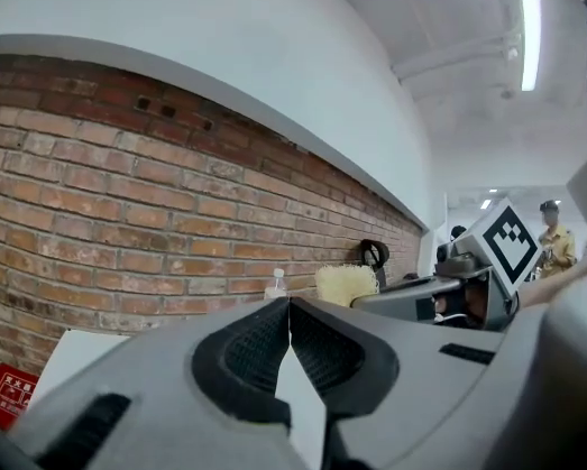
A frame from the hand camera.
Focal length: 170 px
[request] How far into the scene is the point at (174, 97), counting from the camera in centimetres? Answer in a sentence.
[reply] The camera sees the point at (174, 97) at a depth of 31.8 cm.
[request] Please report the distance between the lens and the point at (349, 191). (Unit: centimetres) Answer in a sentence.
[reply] From the viewpoint of this photo, the point at (349, 191) is 88.8 cm away.
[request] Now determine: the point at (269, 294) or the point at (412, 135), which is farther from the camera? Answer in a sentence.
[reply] Of the point at (269, 294) and the point at (412, 135), the one with the larger depth is the point at (412, 135).
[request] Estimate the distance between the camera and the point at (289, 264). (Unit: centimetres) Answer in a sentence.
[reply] The point at (289, 264) sits 65.2 cm from the camera.
